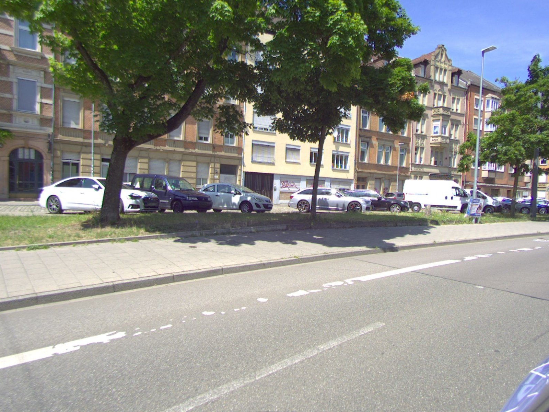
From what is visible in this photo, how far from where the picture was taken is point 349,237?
35.1 feet

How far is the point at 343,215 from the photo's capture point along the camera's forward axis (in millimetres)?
16027

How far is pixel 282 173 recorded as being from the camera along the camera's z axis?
105ft

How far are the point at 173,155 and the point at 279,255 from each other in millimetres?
20655

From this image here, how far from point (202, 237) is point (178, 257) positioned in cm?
217

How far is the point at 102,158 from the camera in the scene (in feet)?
93.1

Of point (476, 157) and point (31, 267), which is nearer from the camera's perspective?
point (31, 267)

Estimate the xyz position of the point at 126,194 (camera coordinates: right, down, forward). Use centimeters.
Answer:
(-524, -40, 1196)

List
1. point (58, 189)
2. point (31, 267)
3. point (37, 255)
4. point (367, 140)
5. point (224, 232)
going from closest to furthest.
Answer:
point (31, 267) → point (37, 255) → point (224, 232) → point (58, 189) → point (367, 140)

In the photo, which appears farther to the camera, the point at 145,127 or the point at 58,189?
the point at 58,189

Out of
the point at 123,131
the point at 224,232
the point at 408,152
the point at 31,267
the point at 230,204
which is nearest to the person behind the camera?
the point at 31,267

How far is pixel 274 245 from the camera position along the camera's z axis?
28.6 ft

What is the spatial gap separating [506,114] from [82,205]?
22.0 metres

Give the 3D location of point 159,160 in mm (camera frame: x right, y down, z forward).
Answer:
(-8796, -3336, 25896)

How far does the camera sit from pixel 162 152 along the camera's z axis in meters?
25.7

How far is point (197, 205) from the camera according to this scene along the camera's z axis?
14.2 metres

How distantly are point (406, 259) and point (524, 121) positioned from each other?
1703 centimetres

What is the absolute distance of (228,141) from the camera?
1142 inches

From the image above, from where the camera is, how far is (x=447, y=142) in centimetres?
4354

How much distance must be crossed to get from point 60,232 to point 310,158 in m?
31.4

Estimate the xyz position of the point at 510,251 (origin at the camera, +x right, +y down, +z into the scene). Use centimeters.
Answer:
(685, 126, 1005)

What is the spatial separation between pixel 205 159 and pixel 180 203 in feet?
46.6

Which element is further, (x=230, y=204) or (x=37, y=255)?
(x=230, y=204)
